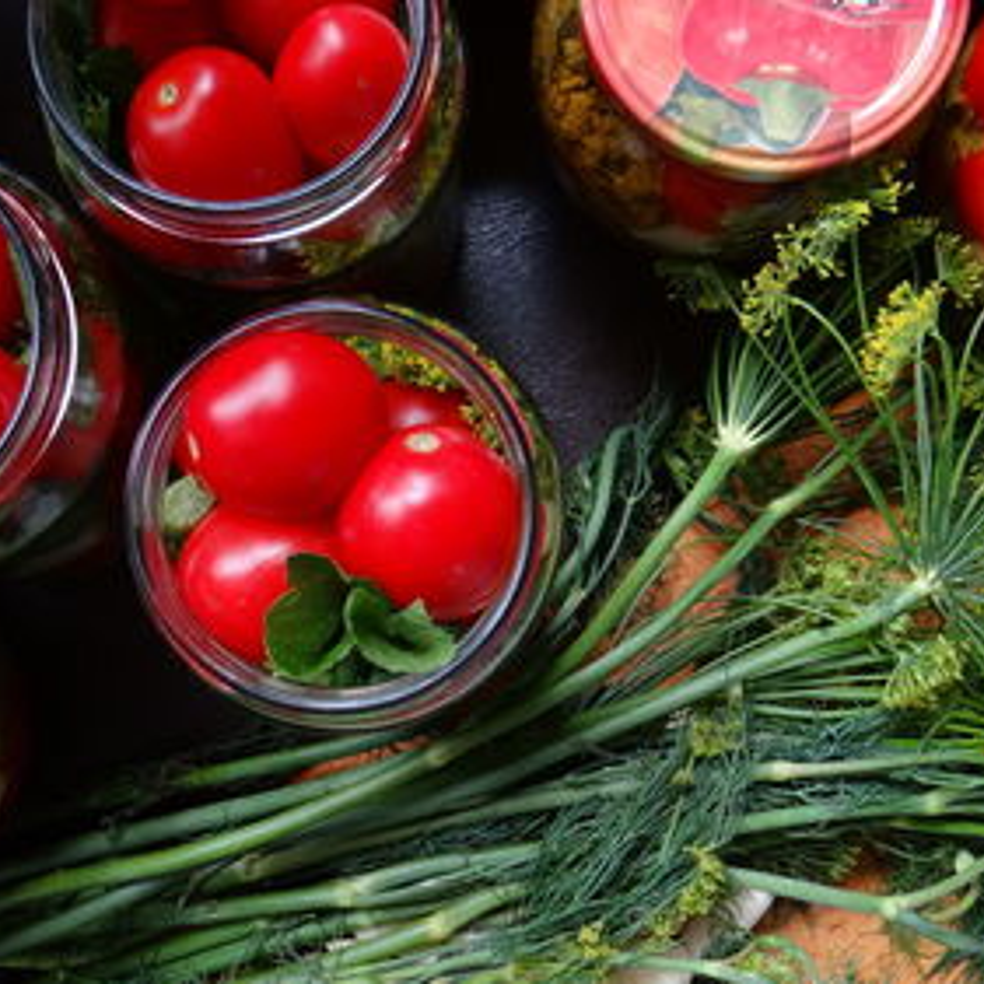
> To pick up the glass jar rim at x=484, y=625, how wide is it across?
3.2 inches
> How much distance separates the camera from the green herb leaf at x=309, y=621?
13.7 inches
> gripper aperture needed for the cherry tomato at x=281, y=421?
1.4 inches
